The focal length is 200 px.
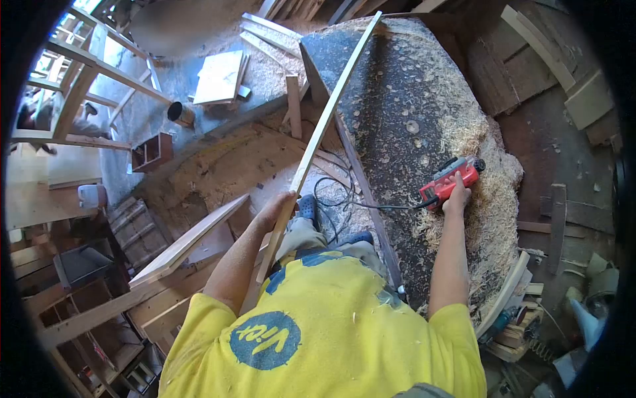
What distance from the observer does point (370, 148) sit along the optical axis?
633mm

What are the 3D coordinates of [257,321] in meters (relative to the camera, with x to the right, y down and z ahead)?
(-0.067, 0.133, 0.189)

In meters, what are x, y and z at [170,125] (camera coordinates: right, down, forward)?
(-0.959, -0.484, 1.007)

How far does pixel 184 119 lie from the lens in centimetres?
99.9

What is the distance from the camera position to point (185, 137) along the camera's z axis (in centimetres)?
109.2

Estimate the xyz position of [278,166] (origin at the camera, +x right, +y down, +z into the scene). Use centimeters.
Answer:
(-27.1, -23.7, 139.2)

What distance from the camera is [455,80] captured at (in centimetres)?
59.5

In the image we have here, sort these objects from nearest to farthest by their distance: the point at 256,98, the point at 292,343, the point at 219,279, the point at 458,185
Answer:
the point at 292,343 → the point at 219,279 → the point at 458,185 → the point at 256,98

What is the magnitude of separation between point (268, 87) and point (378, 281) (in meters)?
1.136

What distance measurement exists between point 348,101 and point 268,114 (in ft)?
2.622

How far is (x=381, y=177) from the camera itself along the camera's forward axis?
2.060ft

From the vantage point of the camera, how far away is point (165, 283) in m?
0.456

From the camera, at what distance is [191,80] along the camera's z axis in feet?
3.394

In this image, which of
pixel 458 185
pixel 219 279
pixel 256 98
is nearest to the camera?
pixel 219 279

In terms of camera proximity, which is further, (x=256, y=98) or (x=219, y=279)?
(x=256, y=98)

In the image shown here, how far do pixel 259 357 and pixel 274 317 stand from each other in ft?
0.178

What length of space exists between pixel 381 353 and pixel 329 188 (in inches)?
47.97

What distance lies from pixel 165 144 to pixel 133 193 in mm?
610

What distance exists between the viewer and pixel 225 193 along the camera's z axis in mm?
1425

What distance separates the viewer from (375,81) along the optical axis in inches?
24.71

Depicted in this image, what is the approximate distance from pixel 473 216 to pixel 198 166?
1702 mm

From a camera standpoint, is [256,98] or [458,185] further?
[256,98]
